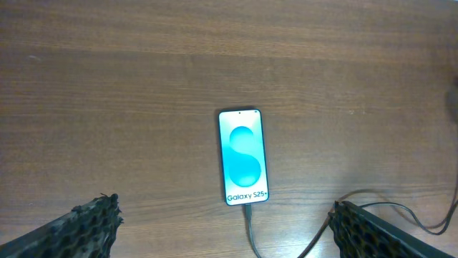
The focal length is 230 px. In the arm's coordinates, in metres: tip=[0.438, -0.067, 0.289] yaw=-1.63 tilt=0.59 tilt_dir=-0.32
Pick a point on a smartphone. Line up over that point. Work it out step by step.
Smartphone: at (244, 165)
Spot straight below the gripper: (197, 168)
Offset right in the image: about 0.079 m
Offset up in the image: about 0.005 m
Image right, in the arm's axes = (cos(yaw), sin(yaw)) = (cos(-1.63), sin(-1.63)) = (-0.059, -0.998)
Image up, in the arm's axes = (-sin(yaw), cos(yaw)) = (0.998, -0.059)
Move = offset right * image right + offset up * image up = 0.079 * (-0.059, -0.998) + 0.005 * (0.998, -0.059) = (0.000, -0.079) m
Target = tip + move = (0.438, -0.067) + (0.000, -0.079) = (0.438, -0.146) m
Distance to move = sqrt(0.000^2 + (-0.079)^2) = 0.079 m
Lined up before moving (within 0.02 m)? 0.079 >= 0.02, so no
